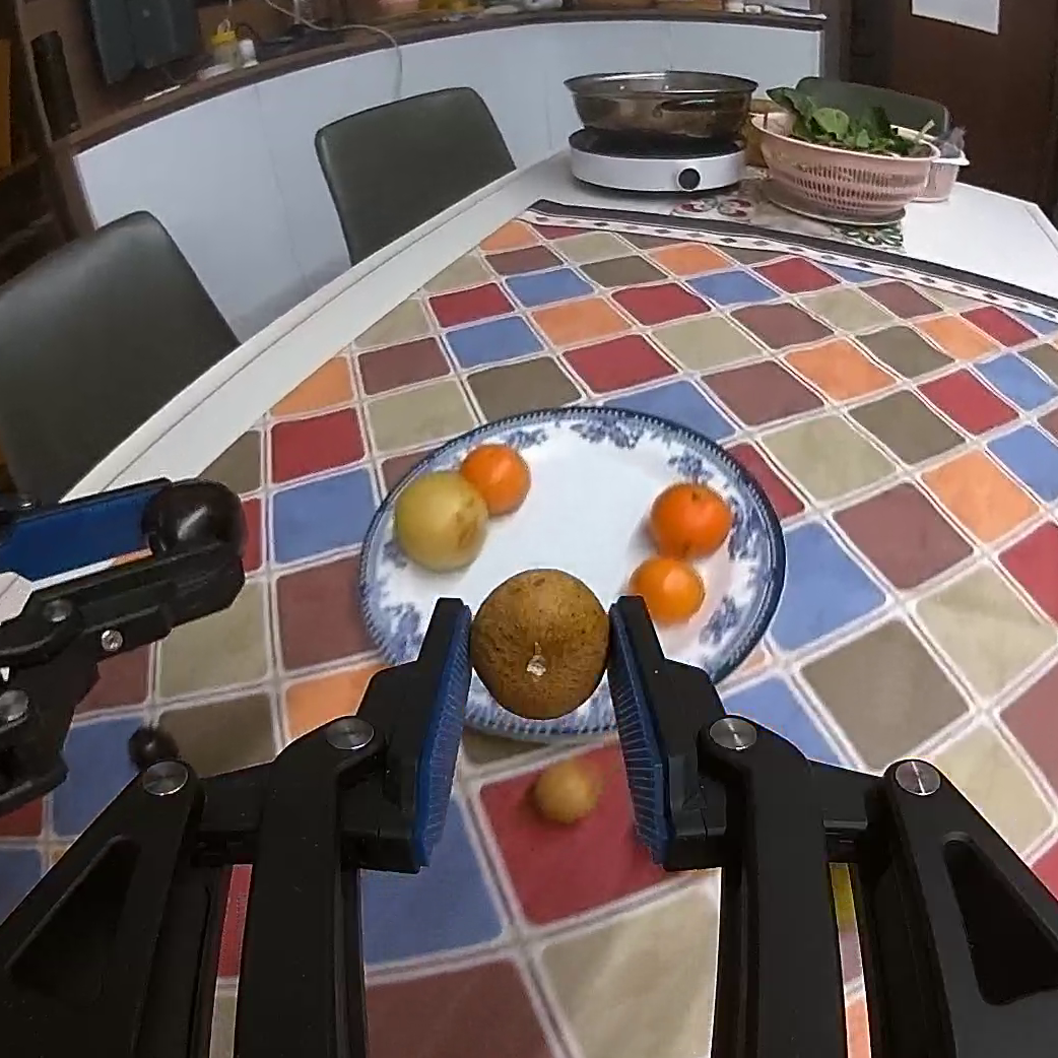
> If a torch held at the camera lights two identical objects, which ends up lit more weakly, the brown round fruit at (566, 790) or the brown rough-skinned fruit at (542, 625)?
The brown round fruit
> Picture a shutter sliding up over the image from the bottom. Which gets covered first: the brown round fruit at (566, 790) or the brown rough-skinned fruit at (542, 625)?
The brown round fruit
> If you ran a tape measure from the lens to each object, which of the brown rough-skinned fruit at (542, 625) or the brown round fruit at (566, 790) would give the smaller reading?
The brown rough-skinned fruit
